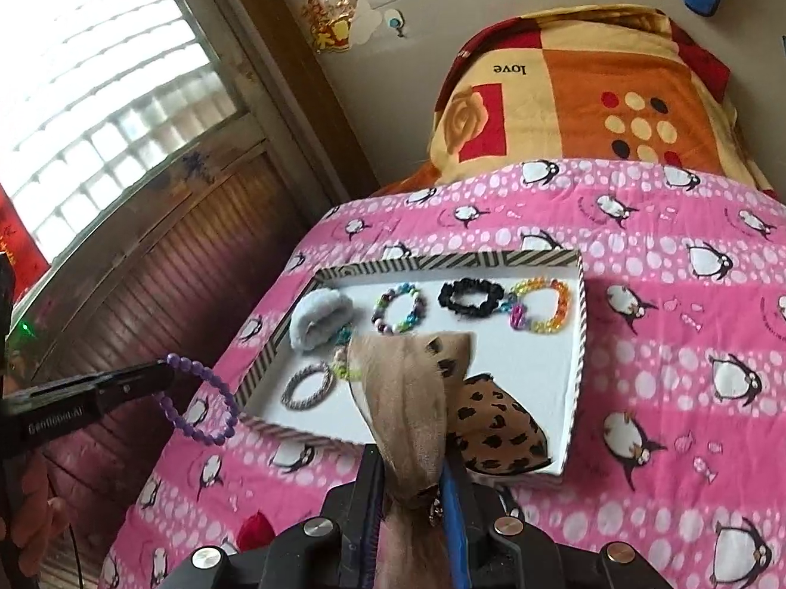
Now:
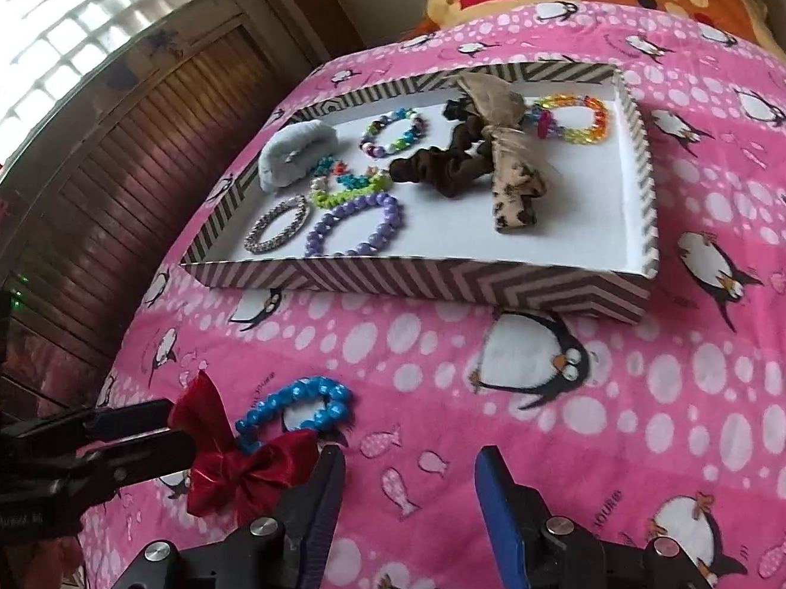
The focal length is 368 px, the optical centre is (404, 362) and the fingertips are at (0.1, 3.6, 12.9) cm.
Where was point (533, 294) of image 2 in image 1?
[490, 476]
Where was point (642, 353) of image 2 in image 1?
[561, 511]
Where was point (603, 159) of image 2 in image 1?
[558, 348]
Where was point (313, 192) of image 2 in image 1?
[335, 362]
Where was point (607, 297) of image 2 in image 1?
[536, 480]
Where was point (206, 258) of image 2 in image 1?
[249, 407]
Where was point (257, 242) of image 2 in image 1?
[291, 400]
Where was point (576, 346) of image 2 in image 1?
[517, 508]
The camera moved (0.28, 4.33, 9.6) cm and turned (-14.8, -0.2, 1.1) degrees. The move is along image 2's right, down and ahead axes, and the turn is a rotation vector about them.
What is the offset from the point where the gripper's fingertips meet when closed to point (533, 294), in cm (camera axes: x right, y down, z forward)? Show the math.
Match in image 1: (490, 476)
Lens distortion: too large to triangulate
Depth by eye ≈ 15.0 cm
Right of the camera ≈ 5.6 cm
Down from the camera ≈ -2.9 cm
Offset = (right, down, depth) - fingertips = (5.6, -2.9, 15.0) - (0.1, 3.6, 12.9) = (5.5, -6.5, 2.1) cm
Between the fingers? no
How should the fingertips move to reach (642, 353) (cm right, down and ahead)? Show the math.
Match in image 1: (561, 511)
Lens distortion: too large to triangulate
Depth by eye ≈ 13.6 cm
Right of the camera ≈ 10.4 cm
Down from the camera ≈ -0.4 cm
Offset = (right, down, depth) - fingertips = (10.4, -0.4, 13.6) - (0.1, 3.6, 12.9) = (10.3, -4.0, 0.7) cm
Between the fingers? no
